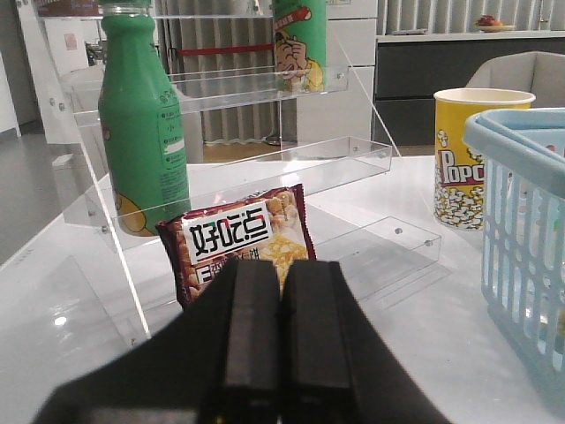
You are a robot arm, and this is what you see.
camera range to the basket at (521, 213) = 34 cm
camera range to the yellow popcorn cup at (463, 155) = 56 cm
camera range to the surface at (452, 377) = 35 cm
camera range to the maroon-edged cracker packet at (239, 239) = 37 cm
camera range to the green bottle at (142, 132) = 35 cm
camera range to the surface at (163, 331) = 8 cm
